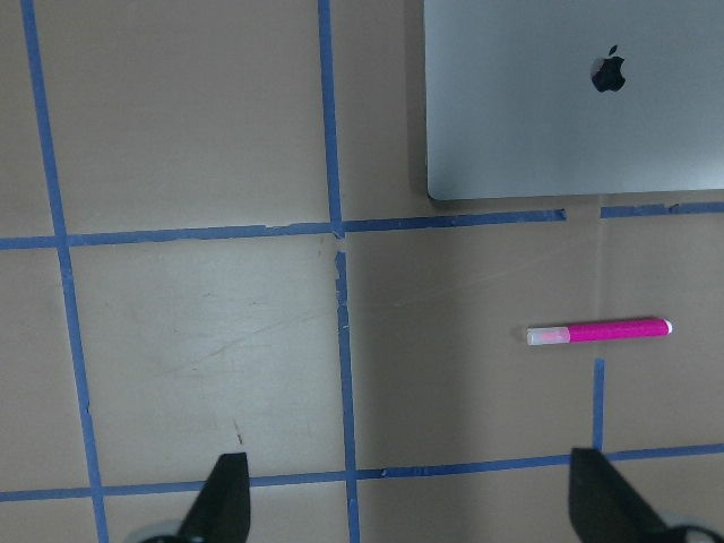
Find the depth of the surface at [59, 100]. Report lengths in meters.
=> About 0.441m from the camera.
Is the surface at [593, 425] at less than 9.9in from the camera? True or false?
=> false
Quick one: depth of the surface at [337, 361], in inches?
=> Approximately 19.3in.
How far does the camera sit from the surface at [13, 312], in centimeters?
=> Close to 47.0cm.
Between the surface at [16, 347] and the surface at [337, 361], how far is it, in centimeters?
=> Straight line: 29.3cm.
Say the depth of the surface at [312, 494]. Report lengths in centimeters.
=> It's 51.2cm away.
